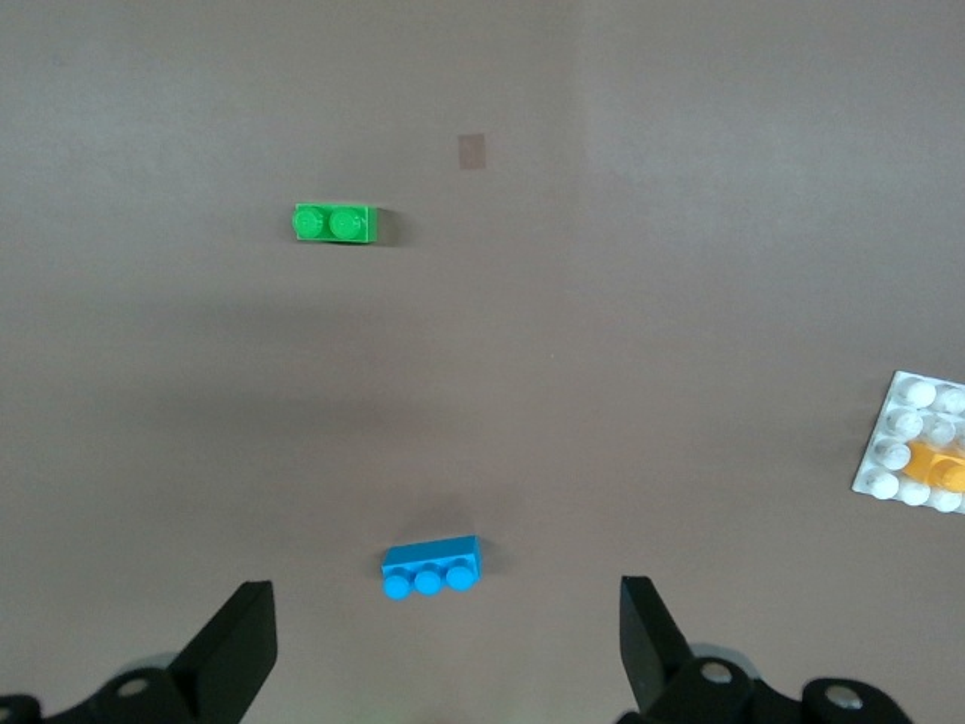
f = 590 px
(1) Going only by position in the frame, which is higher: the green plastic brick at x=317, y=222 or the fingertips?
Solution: The green plastic brick at x=317, y=222
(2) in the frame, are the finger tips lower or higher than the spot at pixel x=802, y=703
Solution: Higher
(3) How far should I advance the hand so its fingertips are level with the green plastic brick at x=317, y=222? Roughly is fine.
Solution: Around 14 in
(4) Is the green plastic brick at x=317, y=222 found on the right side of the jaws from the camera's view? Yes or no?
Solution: No
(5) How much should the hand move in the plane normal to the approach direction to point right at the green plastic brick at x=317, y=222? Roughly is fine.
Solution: Left 5 in, up 6 in
